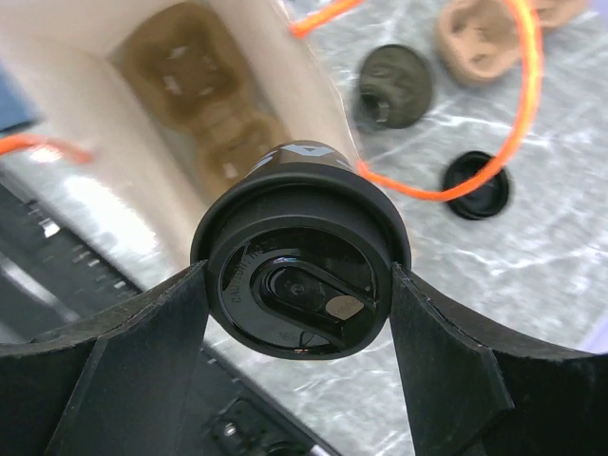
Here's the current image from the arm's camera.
> Estimate depth: the point at (x=398, y=239). Answer in m. Number only.
0.142
> Estimate depth: the point at (x=508, y=195). Answer in m. Number only.
0.474
> Estimate depth: the point at (x=76, y=222). Answer in m. Number only.
0.428
